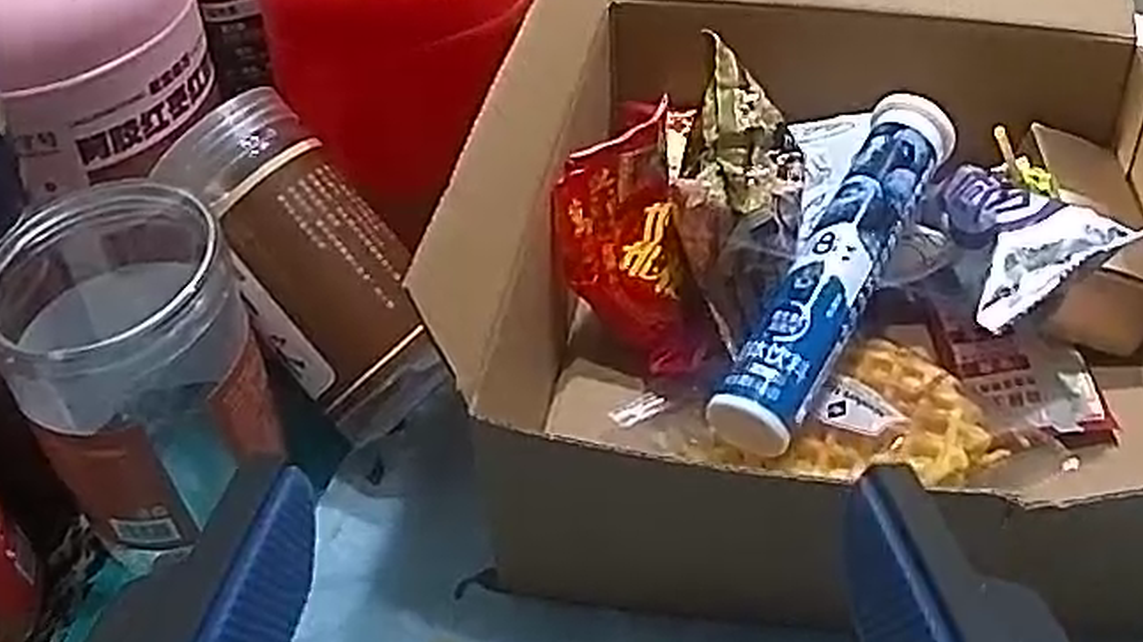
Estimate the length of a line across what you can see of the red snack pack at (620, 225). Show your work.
Physical size: about 8.9 cm
Endpoints: (603, 142), (651, 374)
Size in the image = sqrt((651 - 603)^2 + (374 - 142)^2) = 237 px
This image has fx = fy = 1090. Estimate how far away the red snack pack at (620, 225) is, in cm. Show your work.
Depth = focal length * physical size / size in the image = 1090 * 8.9 / 237 = 40.9 cm
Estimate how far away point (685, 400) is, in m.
0.384
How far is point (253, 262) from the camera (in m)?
0.345
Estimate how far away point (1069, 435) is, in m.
0.355
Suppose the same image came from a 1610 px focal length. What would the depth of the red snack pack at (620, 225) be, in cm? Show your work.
Depth = focal length * physical size / size in the image = 1610 * 8.9 / 237 = 60.5 cm
